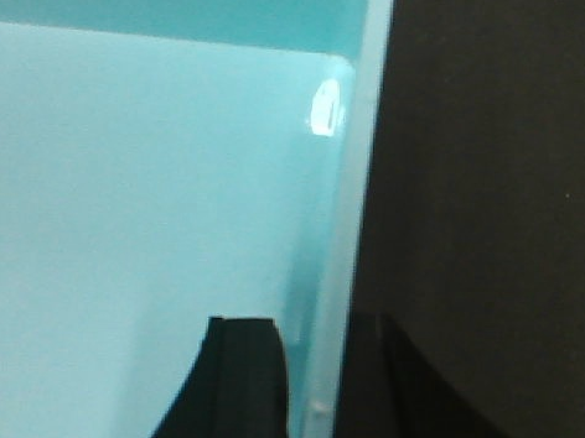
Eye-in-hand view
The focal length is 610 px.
Find the real distance, not the image one, between point <288, 256> and point <518, 415>. (Unit: centimeters)
22.5 centimeters
Point <43, 251> is how far from the camera in centimeters?
19.9 centimeters
Guess how far point <493, 6> is from the lens. (Unit: centimeters)
47.0 centimeters
